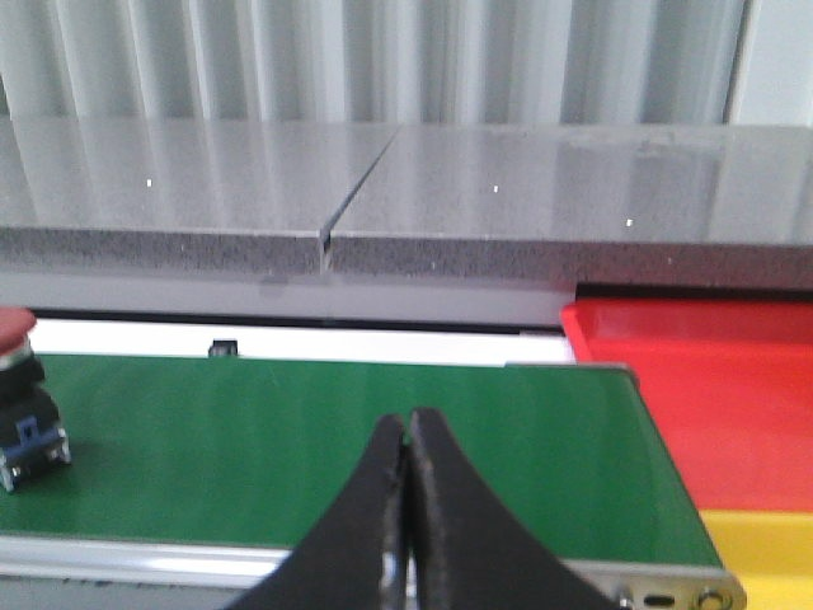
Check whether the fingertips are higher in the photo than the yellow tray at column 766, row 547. yes
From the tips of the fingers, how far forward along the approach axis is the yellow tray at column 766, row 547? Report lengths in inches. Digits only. 6.2
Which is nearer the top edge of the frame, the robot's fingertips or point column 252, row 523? the robot's fingertips
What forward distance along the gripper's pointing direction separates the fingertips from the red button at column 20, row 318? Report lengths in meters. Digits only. 0.157
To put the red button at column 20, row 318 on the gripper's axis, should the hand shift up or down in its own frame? down
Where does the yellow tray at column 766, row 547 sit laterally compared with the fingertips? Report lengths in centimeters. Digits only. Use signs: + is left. -18.0
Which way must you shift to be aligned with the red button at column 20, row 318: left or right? left
